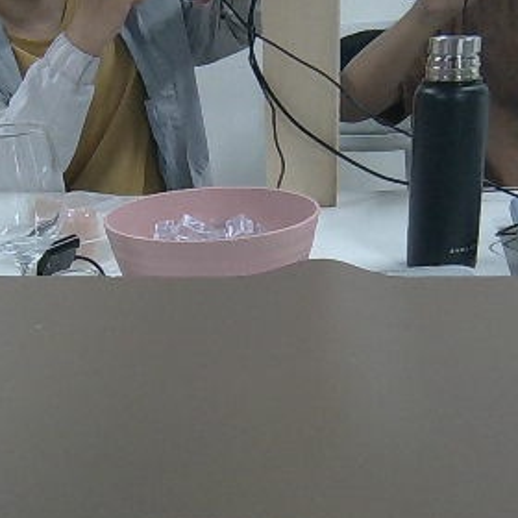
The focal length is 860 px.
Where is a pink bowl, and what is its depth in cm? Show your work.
Location: (256, 252)
Opposite edges: (106, 232), (313, 232)
Size in the image = 313 - 106 = 207 px
True size ≈ 17.7 cm
Depth = focal length × true size / size in the image = 860 × 17.7 / 207 = 73.5 cm
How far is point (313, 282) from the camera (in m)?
0.56
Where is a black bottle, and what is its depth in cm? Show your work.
Location: (454, 95)
Opposite edges: (411, 148), (483, 153)
Size in the image = √((483 - 411)² + (153 - 148)²) = 72 px
True size ≈ 6.8 cm
Depth = focal length × true size / size in the image = 860 × 6.8 / 72 = 81.2 cm
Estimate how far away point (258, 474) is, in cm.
35.7
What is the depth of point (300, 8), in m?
1.06
